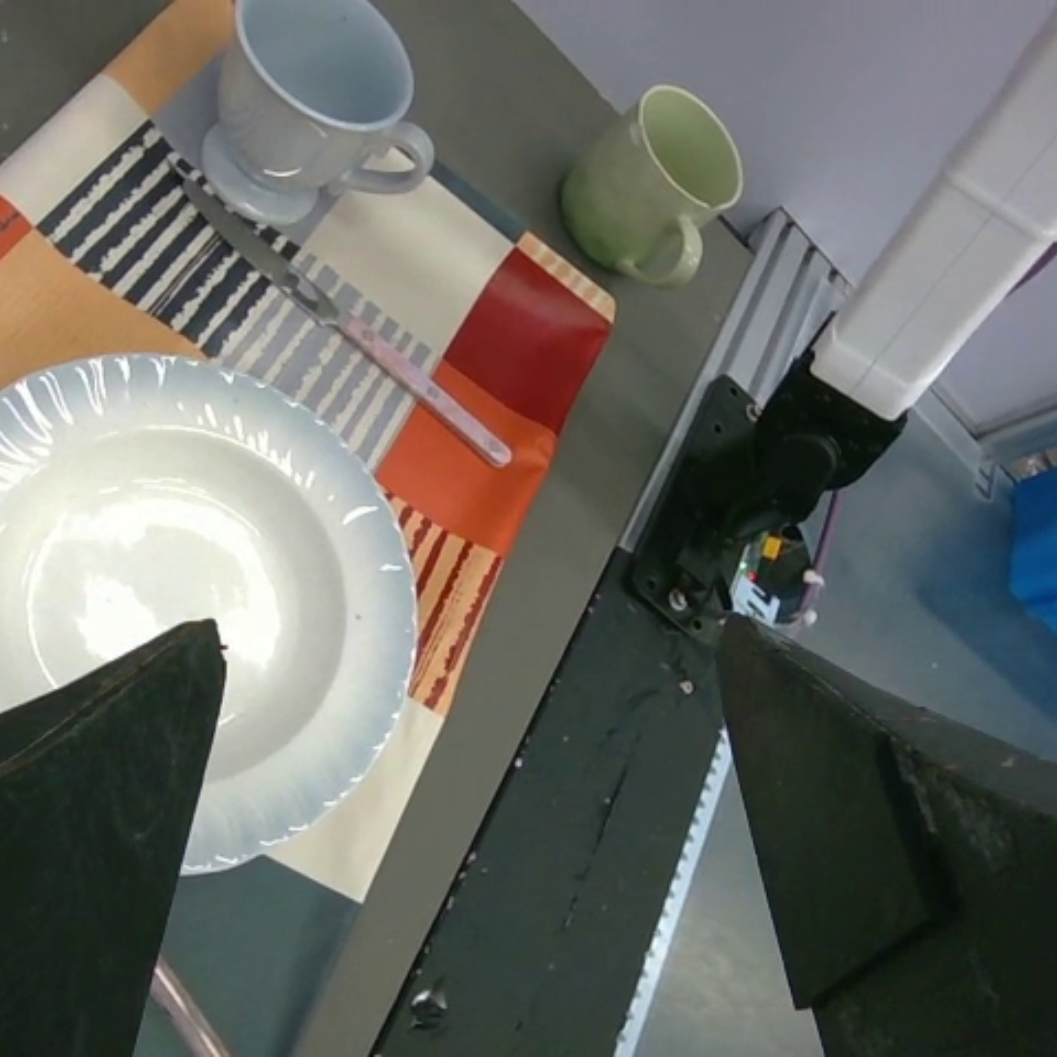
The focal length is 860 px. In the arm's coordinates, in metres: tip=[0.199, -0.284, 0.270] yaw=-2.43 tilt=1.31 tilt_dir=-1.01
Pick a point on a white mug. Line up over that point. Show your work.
White mug: pixel (313, 78)
Going straight down, the gripper lands at: (170, 780)
Offset right in the image: about 0.010 m
Offset up in the image: about 0.330 m
Image right, in the arm's axes = (cos(yaw), sin(yaw)) = (cos(-2.43), sin(-2.43)) = (-0.757, -0.653)
Image up, in the arm's axes = (-sin(yaw), cos(yaw)) = (0.653, -0.757)
Move = offset right * image right + offset up * image up = 0.010 * (-0.757, -0.653) + 0.330 * (0.653, -0.757) = (0.208, -0.256) m
Target = tip + move = (0.199, -0.284) + (0.208, -0.256) = (0.407, -0.540) m
Distance to move = sqrt(0.208^2 + (-0.256)^2) = 0.330 m
Already lined up (within 0.02 m)? 0.330 >= 0.02, so no
